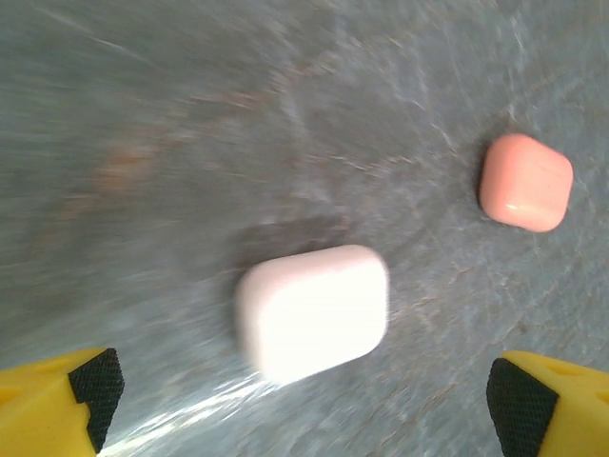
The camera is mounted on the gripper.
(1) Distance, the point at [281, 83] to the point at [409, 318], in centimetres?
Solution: 12.1
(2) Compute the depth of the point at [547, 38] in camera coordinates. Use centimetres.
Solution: 21.2
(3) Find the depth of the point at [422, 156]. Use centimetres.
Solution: 17.3
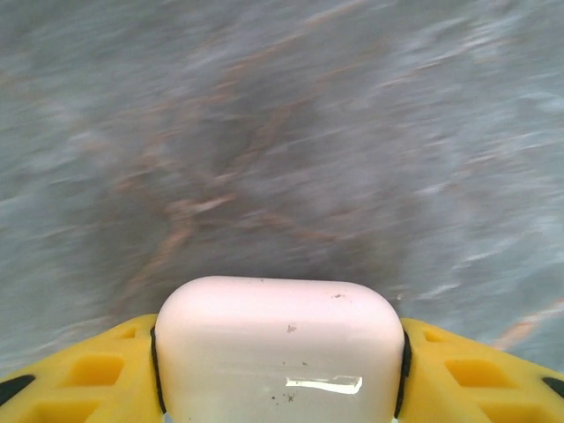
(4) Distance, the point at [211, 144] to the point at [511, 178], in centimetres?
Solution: 8.3
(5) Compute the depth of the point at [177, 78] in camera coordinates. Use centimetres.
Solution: 8.2
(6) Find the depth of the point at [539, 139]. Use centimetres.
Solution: 9.4
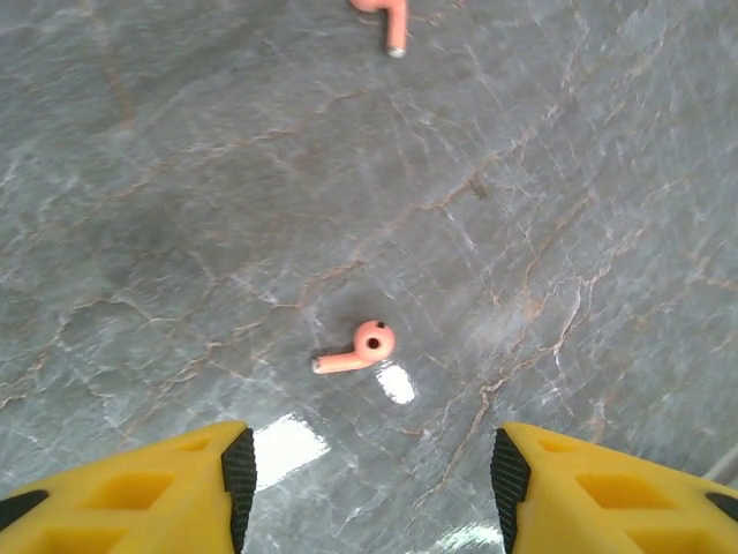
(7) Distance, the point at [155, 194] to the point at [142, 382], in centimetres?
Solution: 6.1
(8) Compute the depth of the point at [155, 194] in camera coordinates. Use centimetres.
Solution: 14.4
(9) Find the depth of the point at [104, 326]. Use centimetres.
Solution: 14.0
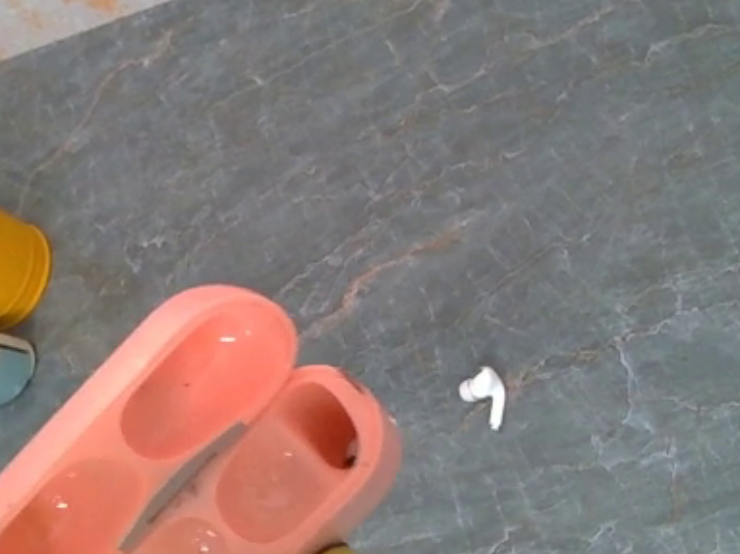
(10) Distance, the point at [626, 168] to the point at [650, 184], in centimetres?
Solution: 1.6
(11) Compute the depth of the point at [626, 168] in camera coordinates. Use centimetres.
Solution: 43.0
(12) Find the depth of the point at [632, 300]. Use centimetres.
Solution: 40.4
